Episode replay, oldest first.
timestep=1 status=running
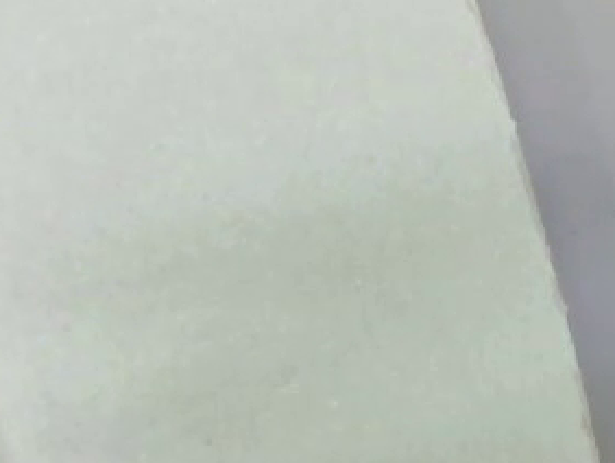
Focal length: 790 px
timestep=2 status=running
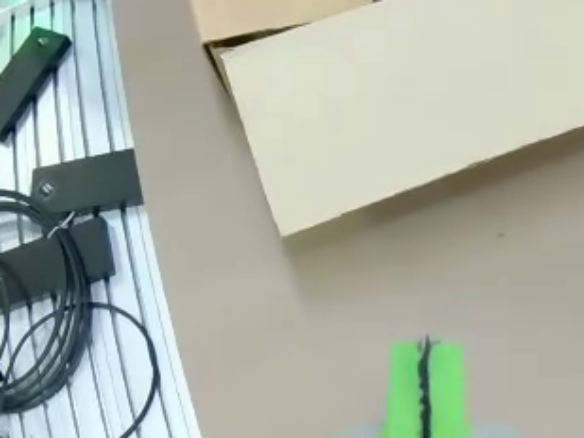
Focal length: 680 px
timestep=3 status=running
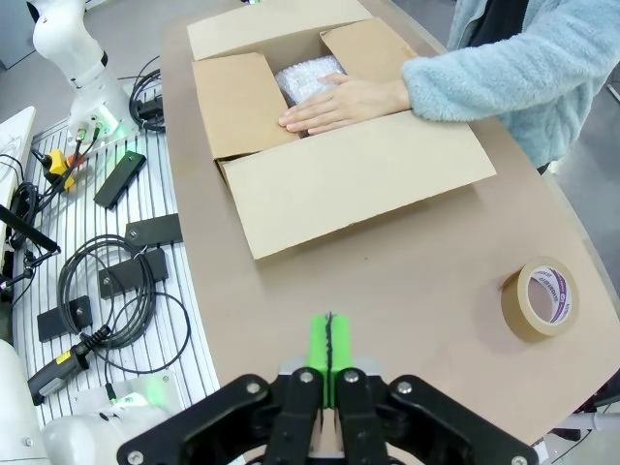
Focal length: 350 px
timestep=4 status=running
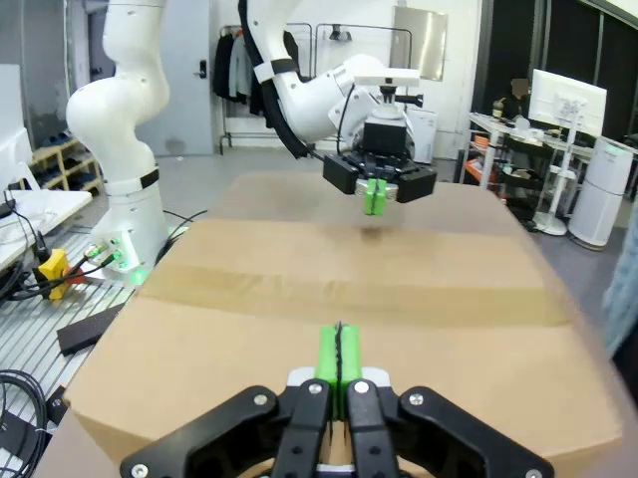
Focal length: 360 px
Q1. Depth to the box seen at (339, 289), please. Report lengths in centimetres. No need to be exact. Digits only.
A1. 27

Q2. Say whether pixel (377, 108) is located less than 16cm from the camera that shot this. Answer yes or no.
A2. No

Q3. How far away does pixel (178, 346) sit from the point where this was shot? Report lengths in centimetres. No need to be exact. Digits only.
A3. 22

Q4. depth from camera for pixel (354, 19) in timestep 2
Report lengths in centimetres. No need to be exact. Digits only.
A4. 42

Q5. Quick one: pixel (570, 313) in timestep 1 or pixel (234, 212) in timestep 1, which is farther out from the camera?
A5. pixel (570, 313) in timestep 1

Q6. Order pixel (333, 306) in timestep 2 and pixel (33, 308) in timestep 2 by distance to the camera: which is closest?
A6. pixel (333, 306) in timestep 2

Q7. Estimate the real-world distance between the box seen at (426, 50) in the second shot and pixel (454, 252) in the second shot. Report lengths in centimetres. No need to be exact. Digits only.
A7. 14

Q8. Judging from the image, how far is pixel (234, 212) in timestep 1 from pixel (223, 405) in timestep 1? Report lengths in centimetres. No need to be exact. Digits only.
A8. 3

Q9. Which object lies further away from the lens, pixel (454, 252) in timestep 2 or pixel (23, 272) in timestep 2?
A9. pixel (23, 272) in timestep 2

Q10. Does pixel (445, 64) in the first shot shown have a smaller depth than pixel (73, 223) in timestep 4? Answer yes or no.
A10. Yes

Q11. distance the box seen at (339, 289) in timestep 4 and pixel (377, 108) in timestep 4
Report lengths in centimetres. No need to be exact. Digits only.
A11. 24

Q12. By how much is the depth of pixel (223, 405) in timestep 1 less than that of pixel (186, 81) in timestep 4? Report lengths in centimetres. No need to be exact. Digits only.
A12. 316

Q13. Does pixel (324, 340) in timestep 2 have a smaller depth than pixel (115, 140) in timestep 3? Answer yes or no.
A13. Yes

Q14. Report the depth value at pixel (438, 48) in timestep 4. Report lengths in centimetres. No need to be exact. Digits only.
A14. 338

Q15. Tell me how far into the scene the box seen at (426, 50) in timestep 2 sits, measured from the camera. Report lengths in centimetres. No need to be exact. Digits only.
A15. 40

